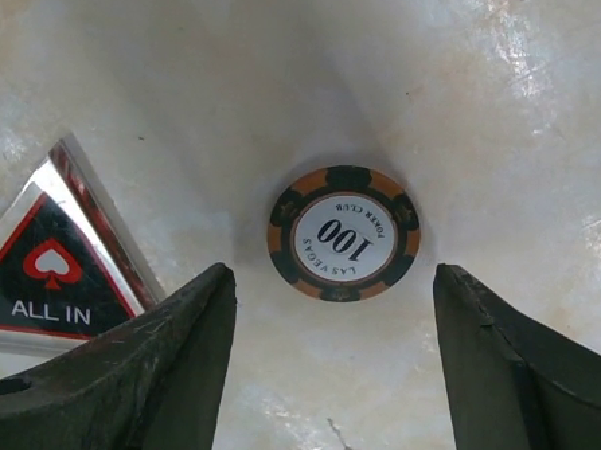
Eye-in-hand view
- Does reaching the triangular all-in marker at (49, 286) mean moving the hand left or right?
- left
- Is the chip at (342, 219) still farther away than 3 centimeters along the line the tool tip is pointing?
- no
